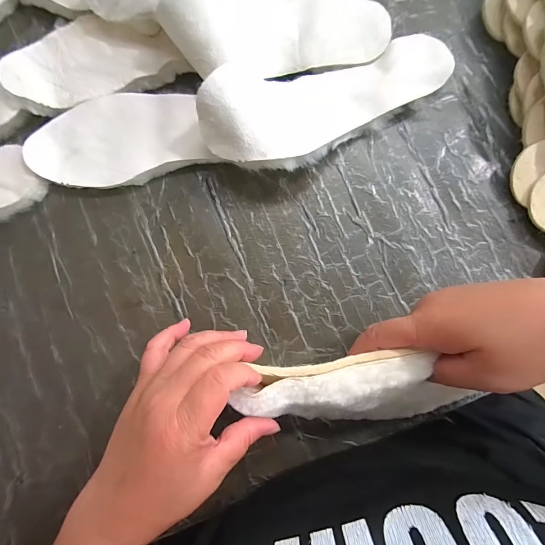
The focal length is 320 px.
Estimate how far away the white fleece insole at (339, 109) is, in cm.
30.7
